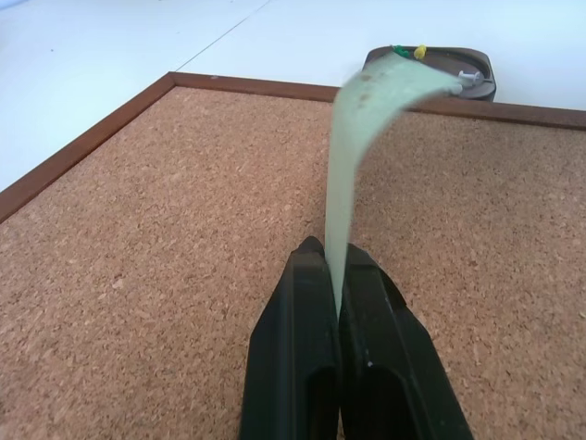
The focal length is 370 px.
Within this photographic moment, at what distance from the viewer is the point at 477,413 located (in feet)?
0.321

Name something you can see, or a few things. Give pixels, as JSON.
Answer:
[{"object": "green note", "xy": [368, 117]}]

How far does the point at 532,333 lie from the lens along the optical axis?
113mm

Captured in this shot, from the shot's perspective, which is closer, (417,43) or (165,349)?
(165,349)

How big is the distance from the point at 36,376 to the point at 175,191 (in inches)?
3.67

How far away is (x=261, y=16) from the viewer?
1.375ft

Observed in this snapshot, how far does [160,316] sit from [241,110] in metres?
0.150

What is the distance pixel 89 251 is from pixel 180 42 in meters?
0.295

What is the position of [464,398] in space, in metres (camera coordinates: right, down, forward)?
(0.048, 0.050, 0.101)

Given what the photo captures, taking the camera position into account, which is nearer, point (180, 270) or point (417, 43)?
point (180, 270)

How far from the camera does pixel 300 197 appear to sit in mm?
167

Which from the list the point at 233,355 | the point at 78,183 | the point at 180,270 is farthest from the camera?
the point at 78,183

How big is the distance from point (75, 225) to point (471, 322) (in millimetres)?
167

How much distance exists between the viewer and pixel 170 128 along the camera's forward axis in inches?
8.80

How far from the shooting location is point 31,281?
143 mm

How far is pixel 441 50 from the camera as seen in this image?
282 mm

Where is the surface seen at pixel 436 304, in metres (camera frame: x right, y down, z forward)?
(0.049, 0.029, 0.123)

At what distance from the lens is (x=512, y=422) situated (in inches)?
3.76
